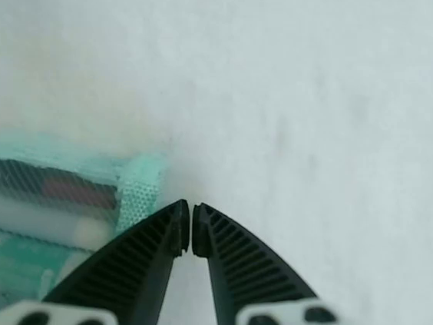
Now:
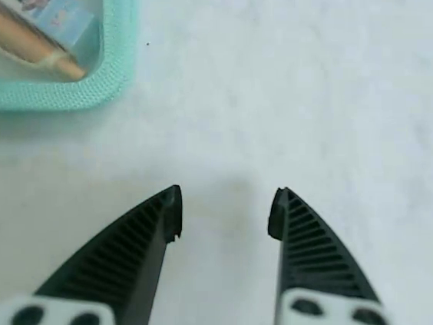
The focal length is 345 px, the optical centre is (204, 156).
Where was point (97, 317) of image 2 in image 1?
on the gripper
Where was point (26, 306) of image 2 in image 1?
on the gripper
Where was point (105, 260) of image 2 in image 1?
on the gripper
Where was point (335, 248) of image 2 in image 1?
on the gripper
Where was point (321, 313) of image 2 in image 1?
on the gripper
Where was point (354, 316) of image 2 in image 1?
on the gripper
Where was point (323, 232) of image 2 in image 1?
on the gripper
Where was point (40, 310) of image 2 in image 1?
on the gripper
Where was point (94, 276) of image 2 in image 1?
on the gripper
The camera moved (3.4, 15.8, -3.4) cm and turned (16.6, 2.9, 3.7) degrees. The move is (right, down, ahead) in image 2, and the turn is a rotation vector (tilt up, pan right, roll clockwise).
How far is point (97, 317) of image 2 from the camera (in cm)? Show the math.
Match in image 1: it moves with the camera, so can't triangulate
Estimated depth: about 7.5 cm
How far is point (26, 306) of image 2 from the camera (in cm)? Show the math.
Match in image 1: it moves with the camera, so can't triangulate
Estimated depth: about 7.6 cm
